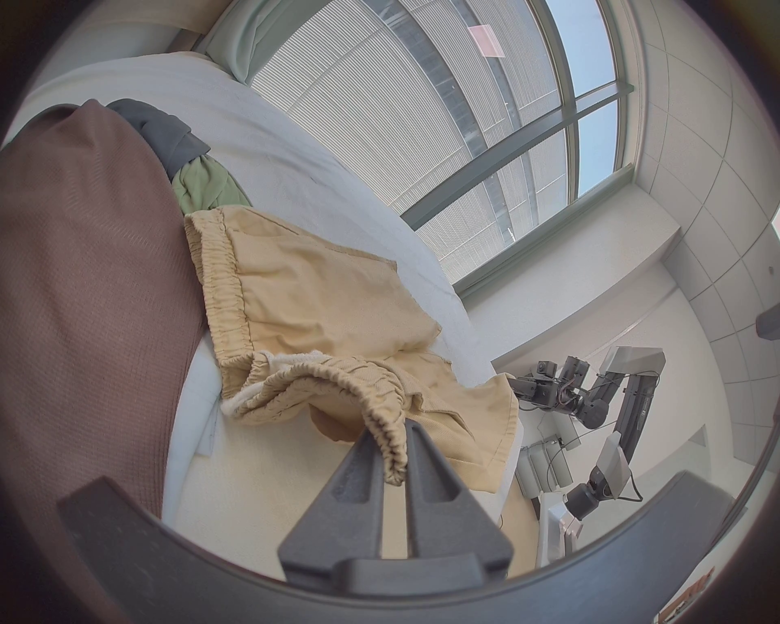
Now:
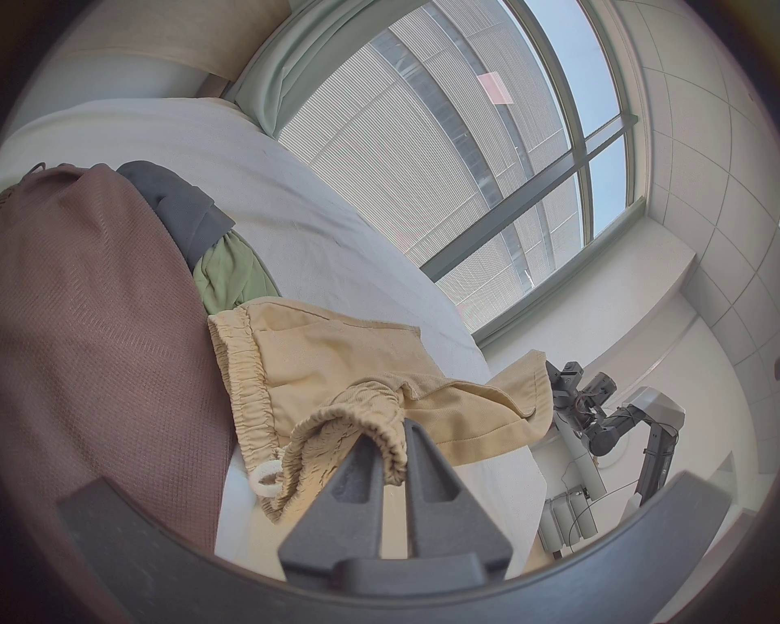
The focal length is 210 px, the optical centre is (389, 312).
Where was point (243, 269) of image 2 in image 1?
[219, 181]
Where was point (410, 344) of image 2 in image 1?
[386, 274]
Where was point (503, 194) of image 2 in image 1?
[489, 146]
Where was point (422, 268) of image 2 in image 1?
[401, 216]
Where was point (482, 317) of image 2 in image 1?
[462, 268]
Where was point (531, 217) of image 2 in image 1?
[517, 174]
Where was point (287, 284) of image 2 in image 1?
[261, 205]
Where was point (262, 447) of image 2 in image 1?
[232, 330]
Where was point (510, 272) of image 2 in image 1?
[493, 229]
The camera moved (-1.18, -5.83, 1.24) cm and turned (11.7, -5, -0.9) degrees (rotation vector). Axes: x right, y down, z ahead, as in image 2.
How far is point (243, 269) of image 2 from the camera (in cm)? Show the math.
In image 1: (219, 181)
Lens distortion: too large to triangulate
Depth ≈ 18.2 cm
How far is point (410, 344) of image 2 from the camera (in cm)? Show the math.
In image 1: (386, 274)
Lens distortion: small
Corrected for the turn = (386, 274) rotated by (-11.7, 5, 0.9) degrees = (405, 317)
Shift in y = 317 - 344 = -27 px
Pixels from centre = 317 - 312 = 5 px
Depth = (focal length * move down - pixels from centre * move ahead) / shift = (210 * (-5.83) - 5 * 1.24) / (-27) = (-1224.3 - 6.2) / (-27) = -1230.5 / (-27) = 45.6 cm
